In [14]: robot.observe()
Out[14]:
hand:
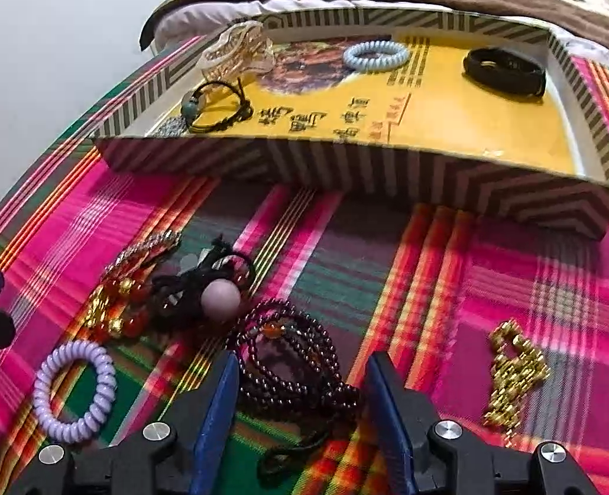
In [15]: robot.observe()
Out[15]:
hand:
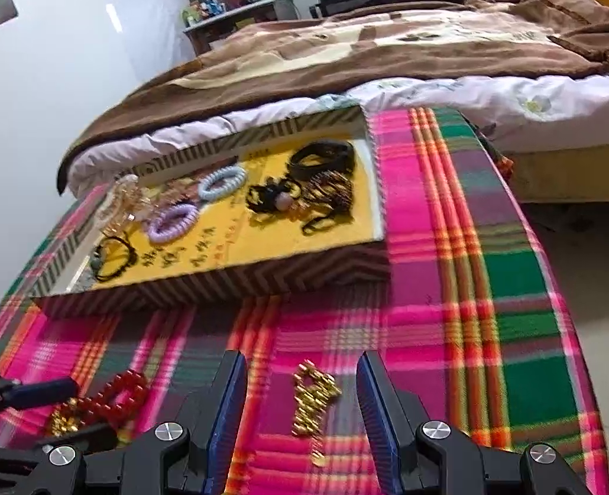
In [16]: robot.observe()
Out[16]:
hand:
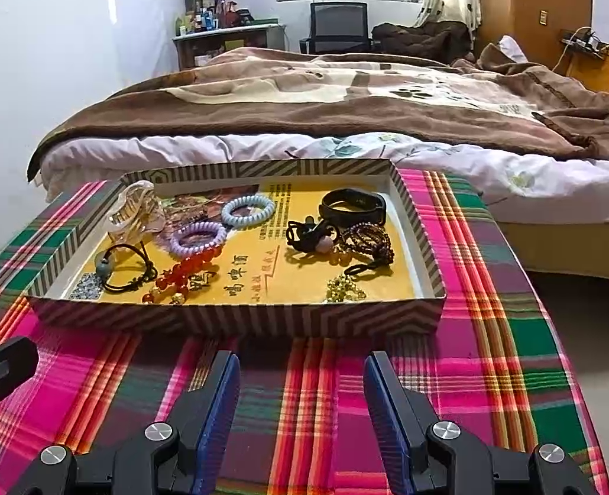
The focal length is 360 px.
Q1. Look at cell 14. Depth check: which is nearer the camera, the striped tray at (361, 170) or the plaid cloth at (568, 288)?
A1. the plaid cloth

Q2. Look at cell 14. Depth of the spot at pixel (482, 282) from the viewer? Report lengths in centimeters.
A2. 14 centimetres

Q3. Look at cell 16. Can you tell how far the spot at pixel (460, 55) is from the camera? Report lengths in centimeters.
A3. 209 centimetres

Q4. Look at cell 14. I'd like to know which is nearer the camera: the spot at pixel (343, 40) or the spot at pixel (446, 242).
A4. the spot at pixel (446, 242)

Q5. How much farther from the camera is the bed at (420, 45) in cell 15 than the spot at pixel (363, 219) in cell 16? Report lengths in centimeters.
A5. 51 centimetres

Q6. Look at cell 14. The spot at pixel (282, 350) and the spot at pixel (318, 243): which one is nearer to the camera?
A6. the spot at pixel (282, 350)

